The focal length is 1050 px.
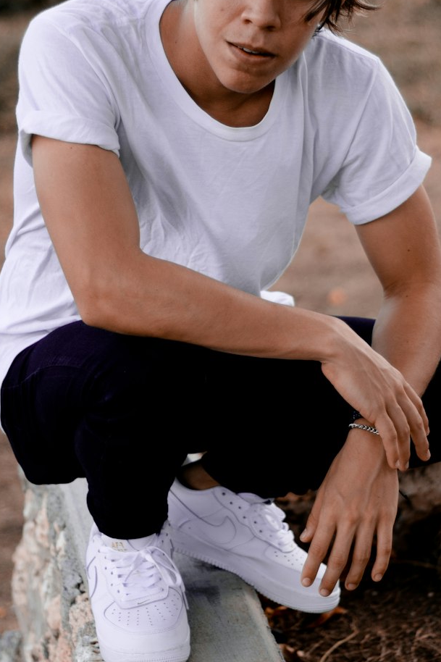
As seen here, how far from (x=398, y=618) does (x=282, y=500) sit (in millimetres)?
335

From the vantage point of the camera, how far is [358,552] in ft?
5.19

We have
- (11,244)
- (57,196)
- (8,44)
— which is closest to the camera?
(57,196)

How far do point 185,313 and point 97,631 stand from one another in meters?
0.49

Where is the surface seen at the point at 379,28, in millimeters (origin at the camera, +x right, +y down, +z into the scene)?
(1042, -1976, 6754)

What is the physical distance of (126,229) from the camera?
1.49 meters

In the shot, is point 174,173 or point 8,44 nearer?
point 174,173

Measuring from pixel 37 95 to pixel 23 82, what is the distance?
8 cm

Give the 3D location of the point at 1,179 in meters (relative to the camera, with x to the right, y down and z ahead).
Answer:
(-1.14, -0.79, 5.46)

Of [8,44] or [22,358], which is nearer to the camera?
[22,358]

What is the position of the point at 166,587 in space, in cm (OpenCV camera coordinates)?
(-8, 38, 156)

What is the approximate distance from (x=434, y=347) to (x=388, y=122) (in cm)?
38

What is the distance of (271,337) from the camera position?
5.06ft

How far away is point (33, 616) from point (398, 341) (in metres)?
1.08

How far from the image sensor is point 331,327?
1.57 metres

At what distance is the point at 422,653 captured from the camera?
193 cm

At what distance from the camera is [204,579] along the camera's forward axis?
176 centimetres

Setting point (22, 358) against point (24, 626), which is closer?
point (22, 358)

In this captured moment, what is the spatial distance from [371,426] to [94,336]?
44 centimetres

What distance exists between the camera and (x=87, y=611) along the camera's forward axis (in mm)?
1745

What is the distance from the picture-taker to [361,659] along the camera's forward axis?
192 cm

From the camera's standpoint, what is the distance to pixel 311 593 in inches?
71.0

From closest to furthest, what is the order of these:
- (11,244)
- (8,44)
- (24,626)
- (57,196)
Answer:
(57,196) < (11,244) < (24,626) < (8,44)
